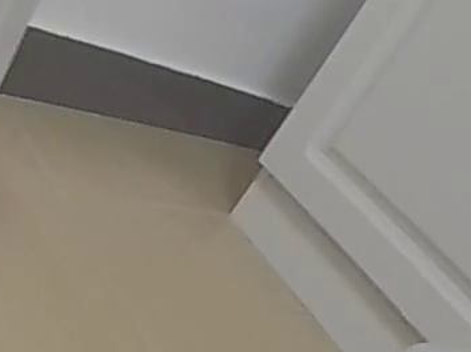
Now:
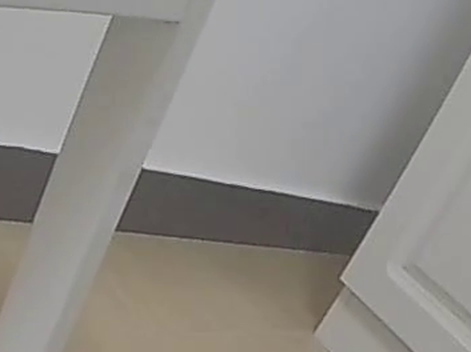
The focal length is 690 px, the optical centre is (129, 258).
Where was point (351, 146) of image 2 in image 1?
[276, 43]
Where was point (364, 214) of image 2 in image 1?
[283, 108]
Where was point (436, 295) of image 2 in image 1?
[351, 177]
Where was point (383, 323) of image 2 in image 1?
[298, 204]
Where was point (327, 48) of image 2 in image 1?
out of view
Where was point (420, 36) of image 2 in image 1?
out of view
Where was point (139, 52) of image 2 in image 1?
out of view
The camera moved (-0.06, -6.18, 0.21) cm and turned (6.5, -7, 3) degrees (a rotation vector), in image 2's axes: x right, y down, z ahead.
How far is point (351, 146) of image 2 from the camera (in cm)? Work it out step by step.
Match in image 1: (276, 43)
Lens distortion: too large to triangulate
Estimated depth ≈ 102.7 cm
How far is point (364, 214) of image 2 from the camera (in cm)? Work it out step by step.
Match in image 1: (283, 108)
Lens distortion: too large to triangulate
Estimated depth ≈ 113.2 cm
